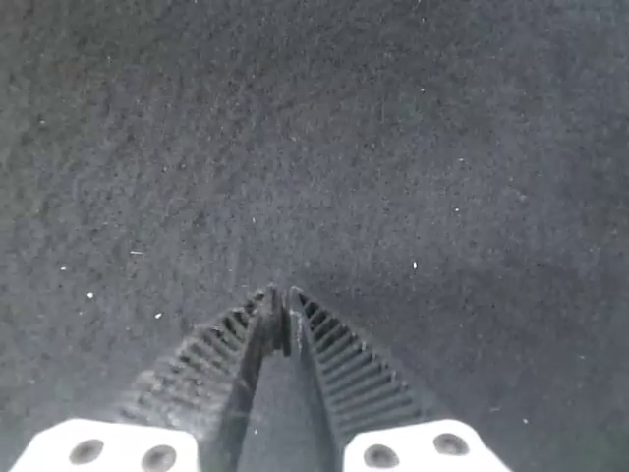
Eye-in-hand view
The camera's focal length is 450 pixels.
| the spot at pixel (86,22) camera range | 14.8 centimeters |
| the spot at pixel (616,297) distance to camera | 13.1 centimeters |
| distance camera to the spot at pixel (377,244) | 13.7 centimeters |
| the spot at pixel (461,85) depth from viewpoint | 13.9 centimeters |
